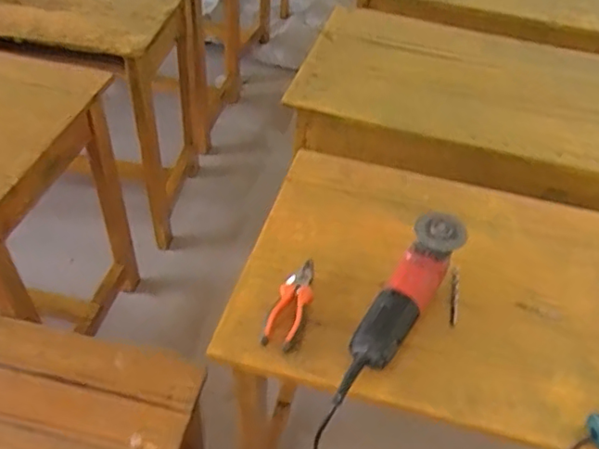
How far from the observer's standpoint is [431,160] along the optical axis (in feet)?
4.01

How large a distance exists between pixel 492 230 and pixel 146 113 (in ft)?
3.26

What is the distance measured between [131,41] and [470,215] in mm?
913

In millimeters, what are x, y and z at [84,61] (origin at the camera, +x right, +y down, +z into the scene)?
(-511, -387, 1396)

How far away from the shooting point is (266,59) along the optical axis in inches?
106.48

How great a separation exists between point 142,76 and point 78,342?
2.377ft

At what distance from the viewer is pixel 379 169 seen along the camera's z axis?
109.2cm

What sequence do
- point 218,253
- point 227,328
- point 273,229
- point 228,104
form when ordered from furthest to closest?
point 228,104 → point 218,253 → point 273,229 → point 227,328

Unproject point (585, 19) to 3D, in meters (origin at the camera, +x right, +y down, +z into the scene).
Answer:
(0.762, -0.545, 1.564)

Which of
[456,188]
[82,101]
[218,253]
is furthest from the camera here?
[218,253]

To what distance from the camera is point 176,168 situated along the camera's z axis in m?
1.90

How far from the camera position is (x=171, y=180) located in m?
1.89

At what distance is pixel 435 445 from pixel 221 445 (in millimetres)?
535

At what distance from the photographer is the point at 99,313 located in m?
1.55

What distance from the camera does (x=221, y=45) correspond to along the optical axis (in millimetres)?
2462

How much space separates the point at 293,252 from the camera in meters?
0.93

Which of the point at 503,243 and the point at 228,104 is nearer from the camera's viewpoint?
the point at 503,243

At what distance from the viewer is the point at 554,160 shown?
1.17m

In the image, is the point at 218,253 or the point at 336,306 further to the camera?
the point at 218,253

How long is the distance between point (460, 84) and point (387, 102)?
184mm

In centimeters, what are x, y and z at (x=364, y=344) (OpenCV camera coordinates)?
(8.6, 15.8, 77.4)

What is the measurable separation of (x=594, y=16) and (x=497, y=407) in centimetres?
124.9

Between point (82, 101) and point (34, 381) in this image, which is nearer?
point (34, 381)
